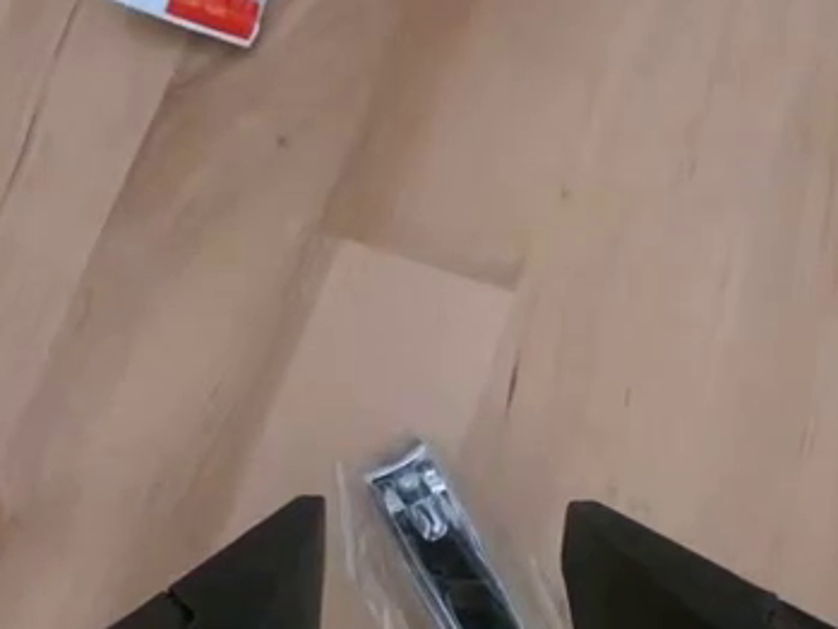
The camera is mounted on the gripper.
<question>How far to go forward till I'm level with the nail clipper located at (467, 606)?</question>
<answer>The axial distance from the jaws to the nail clipper located at (467, 606) is 1 in.</answer>
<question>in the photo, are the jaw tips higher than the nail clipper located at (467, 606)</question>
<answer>Yes.</answer>
